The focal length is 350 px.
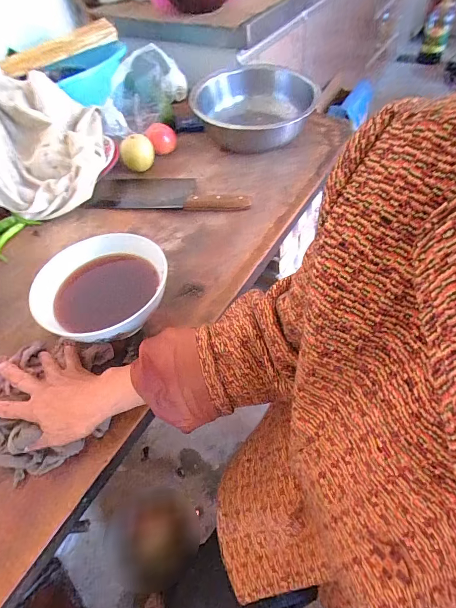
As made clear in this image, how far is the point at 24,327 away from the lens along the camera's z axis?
508mm

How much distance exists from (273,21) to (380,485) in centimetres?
109.2

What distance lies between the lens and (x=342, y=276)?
215mm

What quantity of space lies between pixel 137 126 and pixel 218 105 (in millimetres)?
189

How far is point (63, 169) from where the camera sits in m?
0.657

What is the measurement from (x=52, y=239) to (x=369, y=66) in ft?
6.220

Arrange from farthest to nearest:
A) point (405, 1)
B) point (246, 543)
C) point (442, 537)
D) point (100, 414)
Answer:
point (405, 1)
point (246, 543)
point (100, 414)
point (442, 537)

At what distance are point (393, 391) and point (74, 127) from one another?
82.1cm

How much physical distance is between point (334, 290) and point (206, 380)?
195 millimetres

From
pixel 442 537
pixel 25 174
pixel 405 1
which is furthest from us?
pixel 405 1

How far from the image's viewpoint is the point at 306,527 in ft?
1.313

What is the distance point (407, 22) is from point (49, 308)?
8.330 feet

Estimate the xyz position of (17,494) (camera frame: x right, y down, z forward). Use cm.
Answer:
(-23.0, 20.8, 38.5)

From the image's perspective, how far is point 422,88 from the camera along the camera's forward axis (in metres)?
2.118

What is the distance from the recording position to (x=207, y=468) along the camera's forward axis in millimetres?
952

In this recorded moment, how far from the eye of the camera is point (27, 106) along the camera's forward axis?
719mm

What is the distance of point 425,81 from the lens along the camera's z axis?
2.079 meters

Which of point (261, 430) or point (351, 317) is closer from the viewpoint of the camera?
point (351, 317)

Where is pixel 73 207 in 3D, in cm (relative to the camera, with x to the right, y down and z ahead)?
(-28.1, -17.5, 64.0)

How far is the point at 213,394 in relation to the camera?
375 millimetres

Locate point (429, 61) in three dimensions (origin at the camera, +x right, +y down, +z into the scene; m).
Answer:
(1.218, -1.471, 2.132)

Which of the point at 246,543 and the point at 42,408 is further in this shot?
the point at 246,543

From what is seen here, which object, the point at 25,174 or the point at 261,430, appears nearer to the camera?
the point at 261,430
